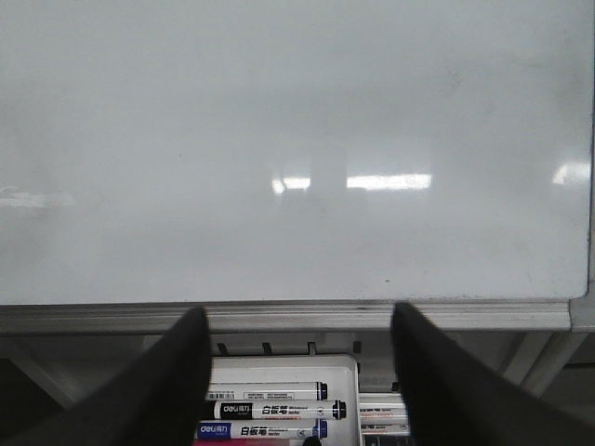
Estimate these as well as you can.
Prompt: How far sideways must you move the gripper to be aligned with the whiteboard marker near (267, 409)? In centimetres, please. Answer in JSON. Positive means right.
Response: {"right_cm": -2.7}

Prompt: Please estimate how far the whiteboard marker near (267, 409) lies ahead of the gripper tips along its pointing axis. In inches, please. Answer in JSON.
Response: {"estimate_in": 8.2}

